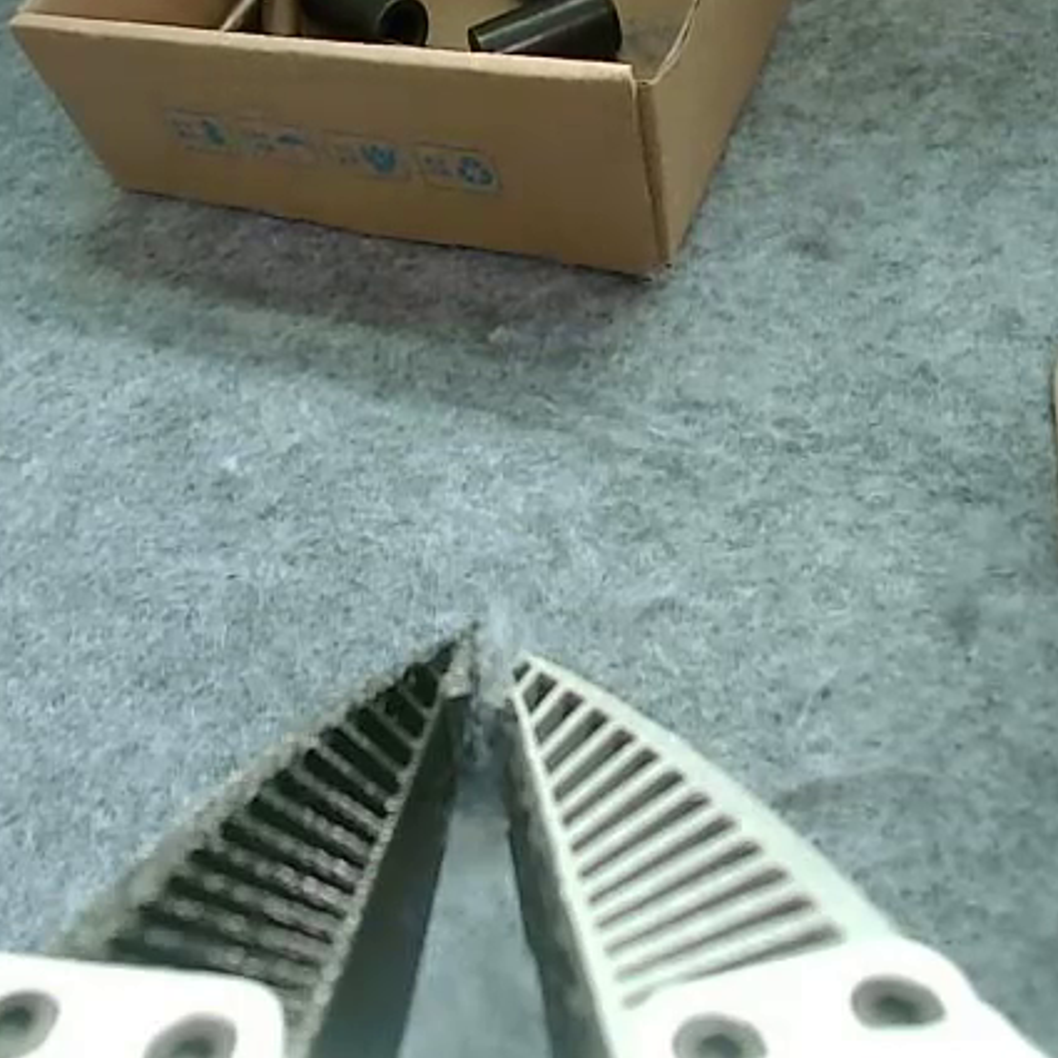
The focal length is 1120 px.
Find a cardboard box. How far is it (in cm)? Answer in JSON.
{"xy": [568, 160], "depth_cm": 21.6}
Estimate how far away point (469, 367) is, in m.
0.24
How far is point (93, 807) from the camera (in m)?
0.20
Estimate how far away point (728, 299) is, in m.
0.23
